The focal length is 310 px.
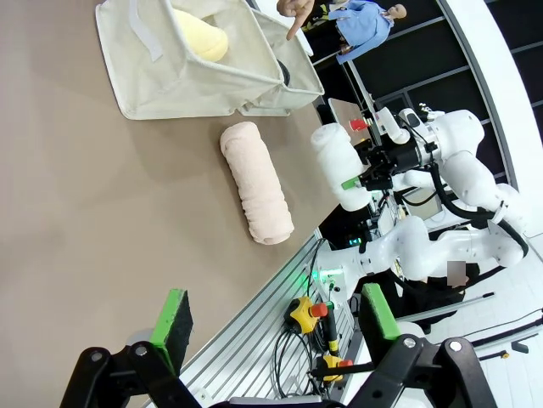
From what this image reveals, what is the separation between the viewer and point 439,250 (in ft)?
2.67

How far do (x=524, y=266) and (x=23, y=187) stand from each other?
394.7 cm

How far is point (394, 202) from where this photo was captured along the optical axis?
2.66m

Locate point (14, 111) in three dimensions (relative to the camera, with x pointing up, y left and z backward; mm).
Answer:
(103, 273, -233)

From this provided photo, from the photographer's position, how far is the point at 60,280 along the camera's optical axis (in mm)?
245

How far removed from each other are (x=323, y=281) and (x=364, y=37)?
2.86m

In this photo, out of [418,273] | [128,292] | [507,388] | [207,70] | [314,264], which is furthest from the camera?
[507,388]

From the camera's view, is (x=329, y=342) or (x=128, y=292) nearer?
(x=128, y=292)

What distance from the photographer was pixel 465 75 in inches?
134.31

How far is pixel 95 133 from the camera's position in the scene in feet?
1.07

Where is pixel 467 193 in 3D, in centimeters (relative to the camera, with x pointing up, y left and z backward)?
(3.1, -40.2, -53.9)

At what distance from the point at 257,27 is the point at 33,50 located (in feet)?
1.37

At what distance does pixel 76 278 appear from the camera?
262mm

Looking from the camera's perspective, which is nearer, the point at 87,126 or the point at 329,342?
the point at 87,126

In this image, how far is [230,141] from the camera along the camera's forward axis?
19.96 inches

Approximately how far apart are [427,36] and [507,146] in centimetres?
190.7

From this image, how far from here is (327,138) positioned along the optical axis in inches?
23.71

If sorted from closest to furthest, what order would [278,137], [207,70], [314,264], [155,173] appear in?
[207,70] < [155,173] < [278,137] < [314,264]

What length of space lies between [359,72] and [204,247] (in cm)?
453.2

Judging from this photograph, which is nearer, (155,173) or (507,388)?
(155,173)

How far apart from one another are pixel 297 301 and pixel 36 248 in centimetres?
71.6

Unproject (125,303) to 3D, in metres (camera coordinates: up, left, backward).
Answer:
(-0.104, 0.160, -0.301)

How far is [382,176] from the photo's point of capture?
1.984 ft
